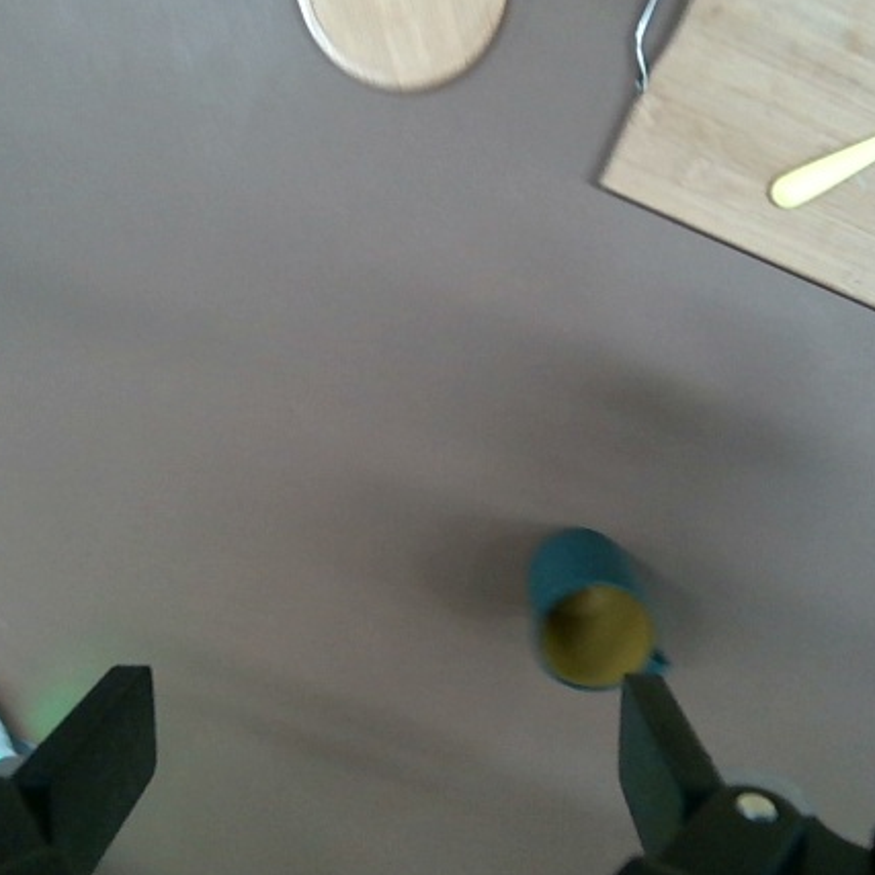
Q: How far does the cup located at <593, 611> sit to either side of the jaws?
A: right by 124 mm
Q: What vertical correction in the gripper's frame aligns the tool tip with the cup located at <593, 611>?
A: down by 120 mm
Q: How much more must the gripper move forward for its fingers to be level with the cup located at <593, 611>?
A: 414 mm
